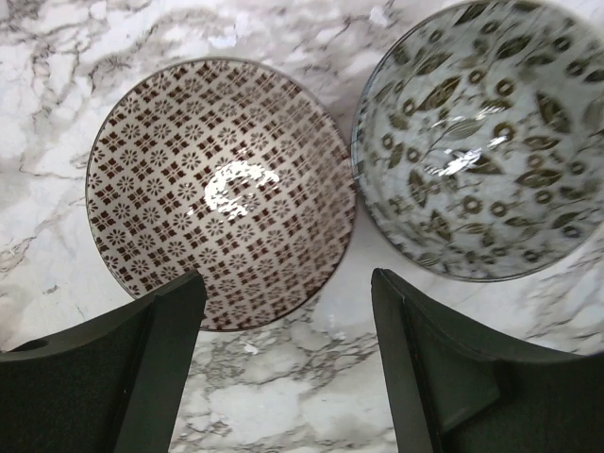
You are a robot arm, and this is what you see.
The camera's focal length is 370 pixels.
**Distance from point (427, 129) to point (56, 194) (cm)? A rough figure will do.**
22

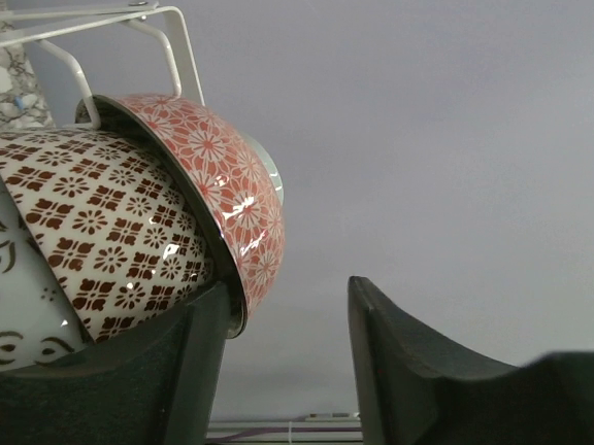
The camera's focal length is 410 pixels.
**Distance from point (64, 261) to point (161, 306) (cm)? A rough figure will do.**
3

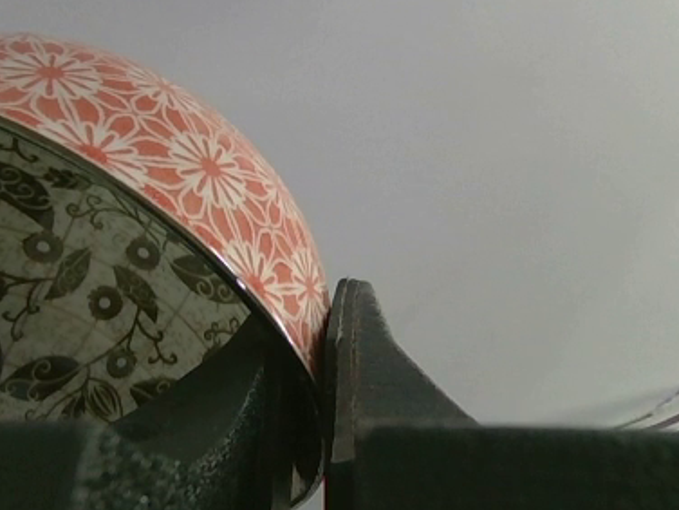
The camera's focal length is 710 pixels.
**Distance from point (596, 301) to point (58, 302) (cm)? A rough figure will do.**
55

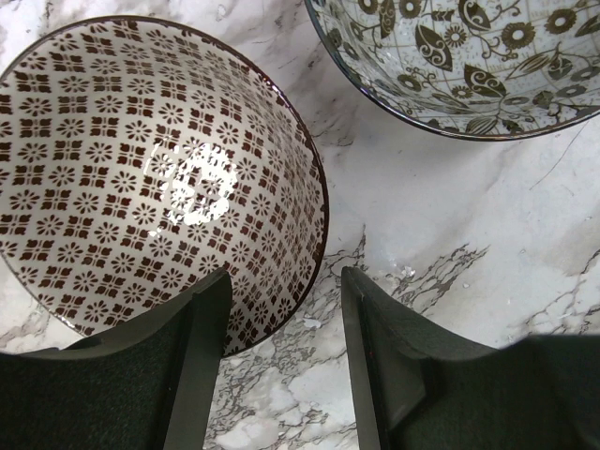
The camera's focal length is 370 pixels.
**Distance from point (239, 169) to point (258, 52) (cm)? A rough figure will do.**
5

